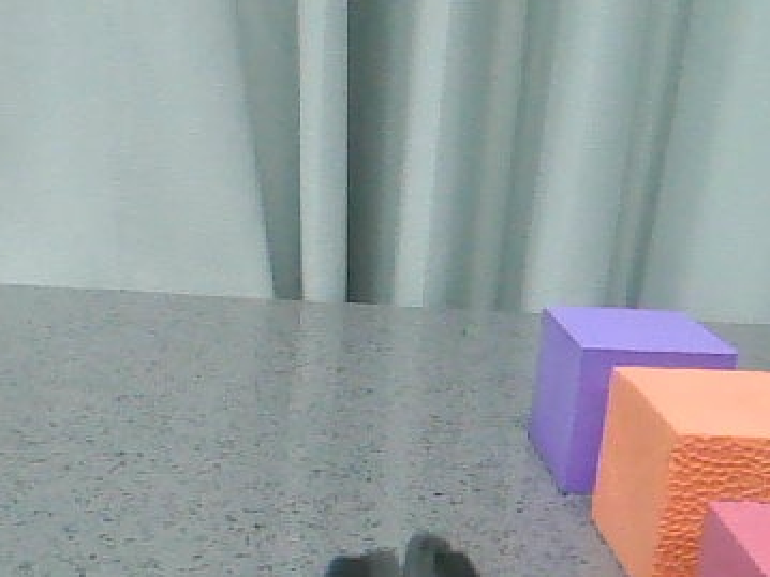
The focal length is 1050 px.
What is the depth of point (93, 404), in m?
0.462
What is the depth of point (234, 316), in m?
0.605
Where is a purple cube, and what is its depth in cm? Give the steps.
Location: (588, 339)
Edges: (530, 433), (671, 311)
Apparent span = sqrt((671 - 530)^2 + (433 - 311)^2) = 186 px
Actual span ≈ 7.8 cm
Depth = focal length * actual span / apparent span = 1050 * 7.8 / 186 = 44.0 cm
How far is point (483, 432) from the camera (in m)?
0.465
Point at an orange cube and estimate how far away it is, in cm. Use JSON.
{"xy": [698, 438], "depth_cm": 31.3}
